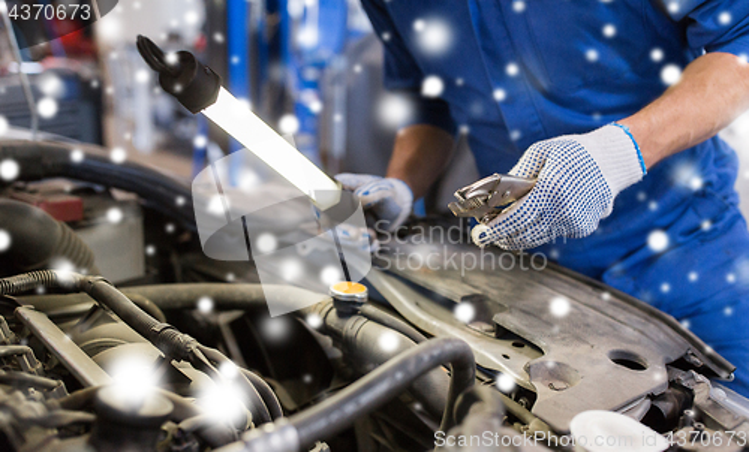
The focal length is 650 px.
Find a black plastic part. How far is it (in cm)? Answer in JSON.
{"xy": [182, 75], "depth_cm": 76.3}
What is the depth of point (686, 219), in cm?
129.4
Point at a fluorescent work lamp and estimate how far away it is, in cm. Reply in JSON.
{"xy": [237, 120], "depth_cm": 85.9}
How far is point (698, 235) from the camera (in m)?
1.287
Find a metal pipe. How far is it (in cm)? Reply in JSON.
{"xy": [63, 347], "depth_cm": 78.7}
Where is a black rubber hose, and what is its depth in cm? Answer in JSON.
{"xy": [193, 292], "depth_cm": 111.8}
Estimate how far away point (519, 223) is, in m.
0.973
